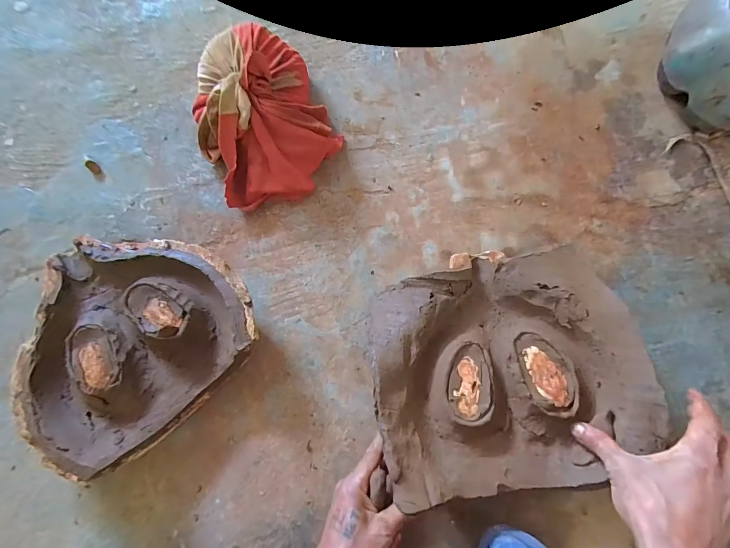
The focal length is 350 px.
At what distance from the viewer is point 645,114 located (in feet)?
1.815

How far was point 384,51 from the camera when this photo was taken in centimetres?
57.3

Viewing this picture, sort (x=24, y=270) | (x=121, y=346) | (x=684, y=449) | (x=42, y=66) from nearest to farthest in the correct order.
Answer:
(x=684, y=449), (x=121, y=346), (x=24, y=270), (x=42, y=66)

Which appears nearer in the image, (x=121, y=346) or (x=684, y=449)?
(x=684, y=449)

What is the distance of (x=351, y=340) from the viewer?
0.481m

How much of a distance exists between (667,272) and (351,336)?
17.82 inches

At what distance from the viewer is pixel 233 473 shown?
1.452ft

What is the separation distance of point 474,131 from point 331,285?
324mm

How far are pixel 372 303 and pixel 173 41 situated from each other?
0.530m

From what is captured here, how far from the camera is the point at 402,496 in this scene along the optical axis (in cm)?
35.9

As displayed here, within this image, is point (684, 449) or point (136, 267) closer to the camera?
point (684, 449)

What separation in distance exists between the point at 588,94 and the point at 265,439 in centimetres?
70.0

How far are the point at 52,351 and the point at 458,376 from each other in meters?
0.497

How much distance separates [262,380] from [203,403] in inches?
3.05

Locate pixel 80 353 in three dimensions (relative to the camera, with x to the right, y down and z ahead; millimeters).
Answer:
(-335, 93, 416)

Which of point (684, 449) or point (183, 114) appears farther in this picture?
point (183, 114)

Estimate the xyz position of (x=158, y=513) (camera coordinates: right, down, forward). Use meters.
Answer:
(-0.250, 0.290, 0.430)

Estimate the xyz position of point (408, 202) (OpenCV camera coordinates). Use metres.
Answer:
(0.064, -0.106, 0.524)

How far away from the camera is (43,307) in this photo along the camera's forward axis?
0.436m

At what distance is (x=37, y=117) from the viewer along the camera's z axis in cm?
53.3

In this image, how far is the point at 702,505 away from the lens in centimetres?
29.8

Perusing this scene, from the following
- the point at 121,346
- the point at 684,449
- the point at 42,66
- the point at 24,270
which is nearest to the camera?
the point at 684,449

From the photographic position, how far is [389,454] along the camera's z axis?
0.372m
